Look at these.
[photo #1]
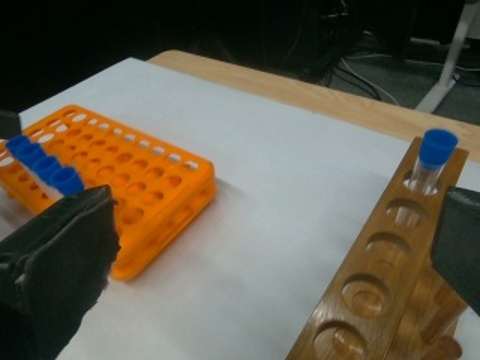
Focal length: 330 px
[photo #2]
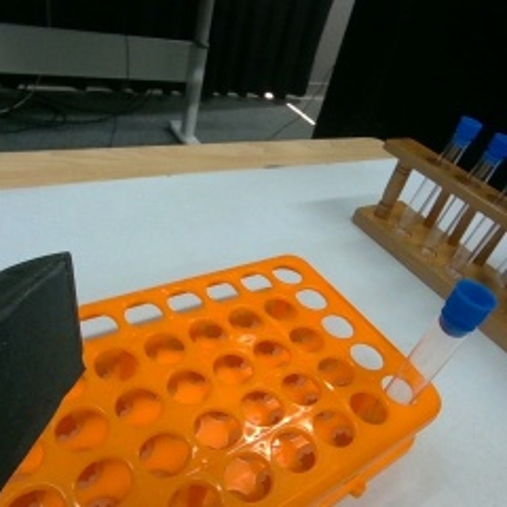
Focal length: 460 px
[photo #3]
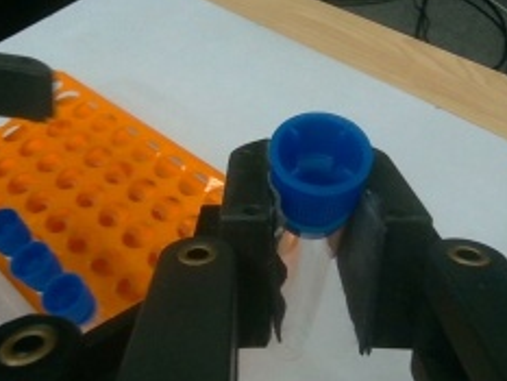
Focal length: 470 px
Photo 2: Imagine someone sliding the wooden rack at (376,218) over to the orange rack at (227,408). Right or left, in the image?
Left.
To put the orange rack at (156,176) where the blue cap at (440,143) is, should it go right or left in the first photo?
Right.
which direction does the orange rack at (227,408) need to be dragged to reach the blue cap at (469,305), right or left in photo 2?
Right.
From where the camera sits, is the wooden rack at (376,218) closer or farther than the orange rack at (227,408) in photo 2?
Farther.
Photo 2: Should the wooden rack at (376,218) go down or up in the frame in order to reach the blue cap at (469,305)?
Down.
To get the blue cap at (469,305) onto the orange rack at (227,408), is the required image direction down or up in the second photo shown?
Down.
